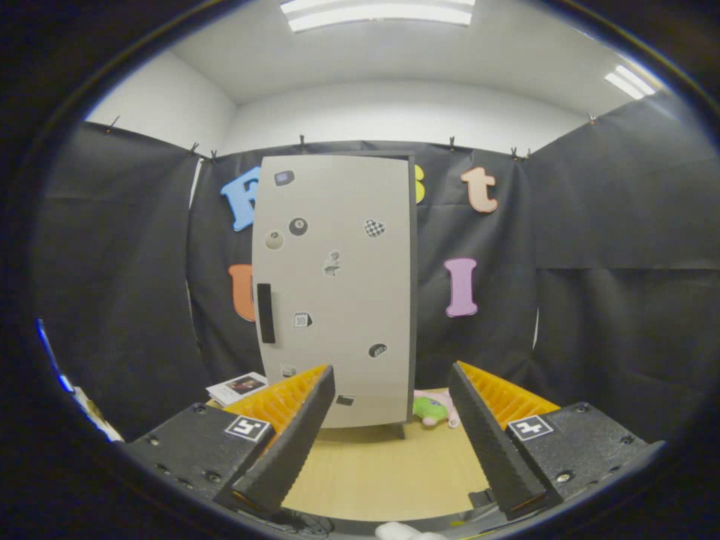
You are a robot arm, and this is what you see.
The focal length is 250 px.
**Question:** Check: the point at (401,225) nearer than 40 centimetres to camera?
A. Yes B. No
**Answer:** B

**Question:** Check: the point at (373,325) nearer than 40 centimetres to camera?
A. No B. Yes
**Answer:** A

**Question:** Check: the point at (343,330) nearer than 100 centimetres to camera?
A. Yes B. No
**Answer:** A

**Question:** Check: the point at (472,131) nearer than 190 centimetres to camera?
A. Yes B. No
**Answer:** A

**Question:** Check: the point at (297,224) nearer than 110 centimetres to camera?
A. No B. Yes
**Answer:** B

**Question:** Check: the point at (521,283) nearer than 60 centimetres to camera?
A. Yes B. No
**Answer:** B

